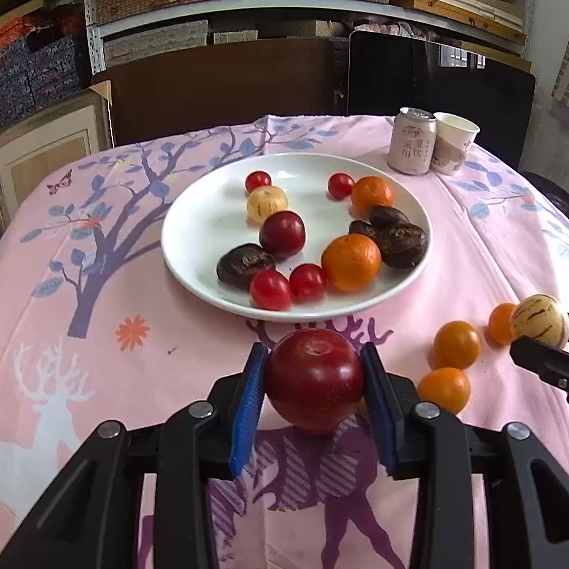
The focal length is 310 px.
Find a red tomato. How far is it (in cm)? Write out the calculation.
Location: (270, 292)
Edges: (249, 290), (289, 290)
Span in pixels = 289 - 249 = 40 px
Actual span ≈ 2.9 cm
Depth = focal length * actual span / span in pixels = 310 * 2.9 / 40 = 22.5 cm
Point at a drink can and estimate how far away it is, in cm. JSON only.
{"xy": [411, 144], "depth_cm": 38.8}
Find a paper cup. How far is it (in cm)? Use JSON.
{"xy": [455, 131], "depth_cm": 37.0}
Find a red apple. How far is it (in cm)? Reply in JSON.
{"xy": [312, 372], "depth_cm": 10.5}
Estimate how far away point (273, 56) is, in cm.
87.8
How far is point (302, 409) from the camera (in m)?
0.106
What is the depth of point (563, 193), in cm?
107.6
